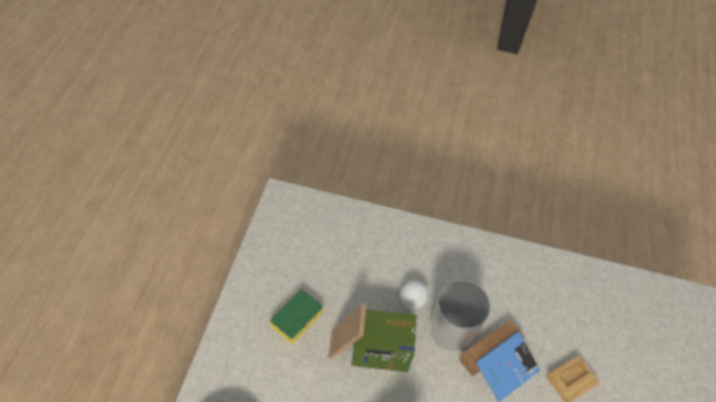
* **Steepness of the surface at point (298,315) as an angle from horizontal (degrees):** 0
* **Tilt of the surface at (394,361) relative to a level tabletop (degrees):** 90
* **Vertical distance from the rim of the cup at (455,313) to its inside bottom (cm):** 13
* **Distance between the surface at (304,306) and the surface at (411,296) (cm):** 20
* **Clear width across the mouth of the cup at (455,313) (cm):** 9
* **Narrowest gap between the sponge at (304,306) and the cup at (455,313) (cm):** 21
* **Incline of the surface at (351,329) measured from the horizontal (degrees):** 69
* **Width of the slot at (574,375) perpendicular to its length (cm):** 2
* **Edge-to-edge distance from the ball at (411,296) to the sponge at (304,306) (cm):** 15
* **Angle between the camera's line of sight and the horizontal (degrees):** 56
